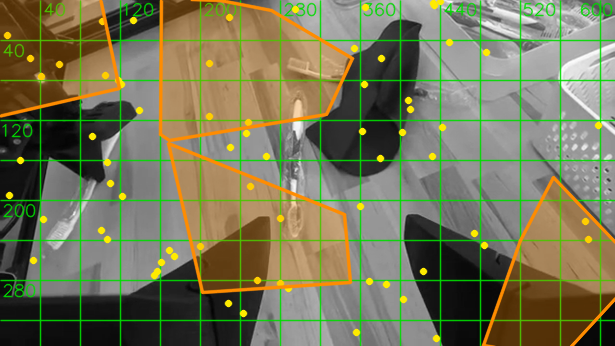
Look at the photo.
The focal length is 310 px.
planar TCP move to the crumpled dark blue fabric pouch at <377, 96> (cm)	right: 6 and up: 1
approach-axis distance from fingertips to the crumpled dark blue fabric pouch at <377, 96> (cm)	26
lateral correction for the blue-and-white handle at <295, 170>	left
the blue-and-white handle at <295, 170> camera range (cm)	34
